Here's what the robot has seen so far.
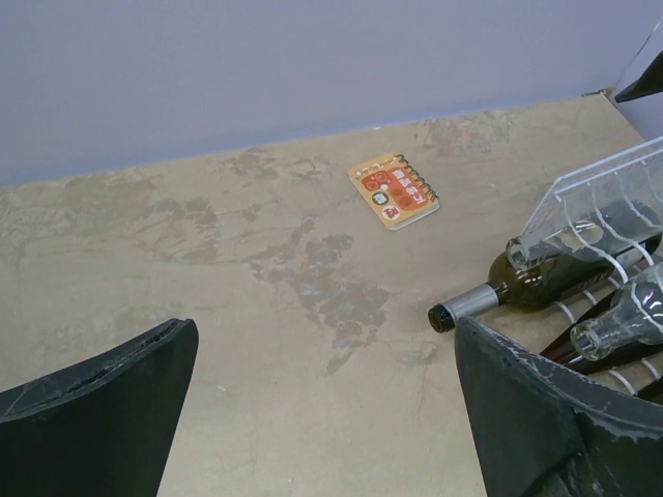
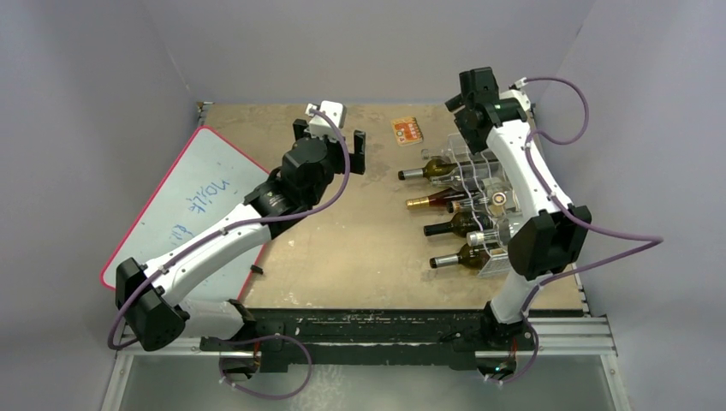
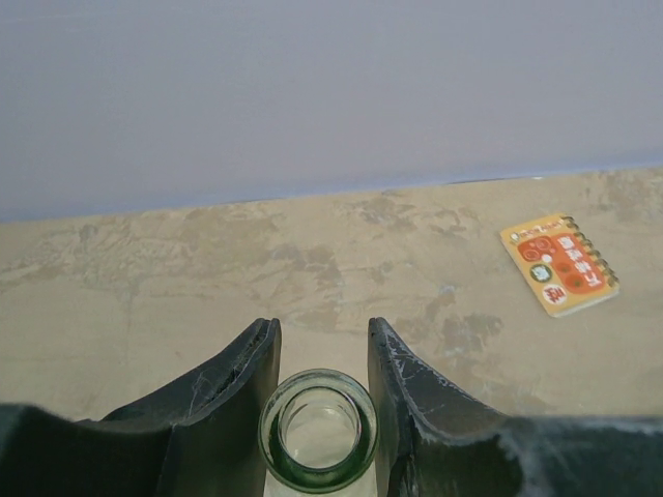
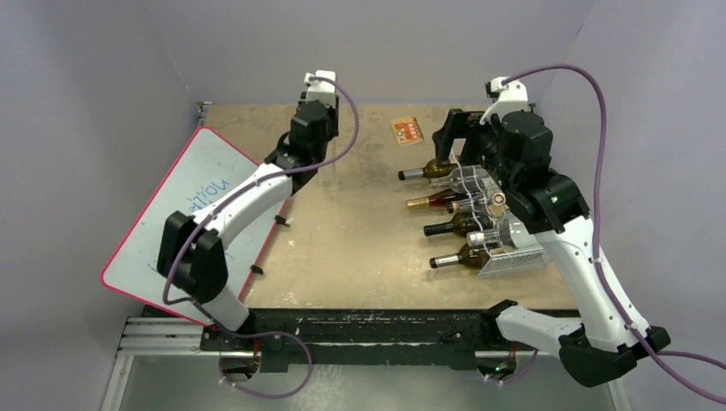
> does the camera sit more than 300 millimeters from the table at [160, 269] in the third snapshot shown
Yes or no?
Yes.
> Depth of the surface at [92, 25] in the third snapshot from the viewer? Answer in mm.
Around 365 millimeters.
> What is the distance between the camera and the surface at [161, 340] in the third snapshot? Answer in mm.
Around 450 millimeters.
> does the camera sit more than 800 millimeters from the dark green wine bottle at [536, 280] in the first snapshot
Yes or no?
No.
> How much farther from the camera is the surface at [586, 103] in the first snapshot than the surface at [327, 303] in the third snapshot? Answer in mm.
260 millimeters.
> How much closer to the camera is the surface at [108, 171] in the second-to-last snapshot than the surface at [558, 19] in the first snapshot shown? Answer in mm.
99 millimeters.
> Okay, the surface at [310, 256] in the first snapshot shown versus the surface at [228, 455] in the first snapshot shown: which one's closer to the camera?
The surface at [228, 455] in the first snapshot shown.
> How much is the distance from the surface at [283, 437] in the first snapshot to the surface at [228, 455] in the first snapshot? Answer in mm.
Around 52 millimeters.
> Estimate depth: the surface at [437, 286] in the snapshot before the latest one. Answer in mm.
Around 460 millimeters.
